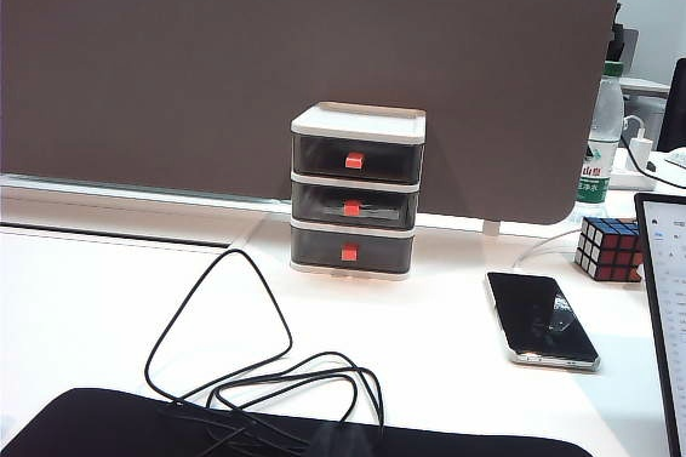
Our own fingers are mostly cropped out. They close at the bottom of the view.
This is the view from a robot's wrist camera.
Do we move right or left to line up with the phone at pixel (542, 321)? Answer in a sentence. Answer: To reach the phone at pixel (542, 321), the hand has to go right.
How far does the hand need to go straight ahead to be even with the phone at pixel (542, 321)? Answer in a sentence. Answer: In the gripper's forward direction, the gap from the tips to the phone at pixel (542, 321) measures 0.332 metres.
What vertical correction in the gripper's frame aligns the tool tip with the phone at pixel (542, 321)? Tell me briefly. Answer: Shift 0.254 metres down.
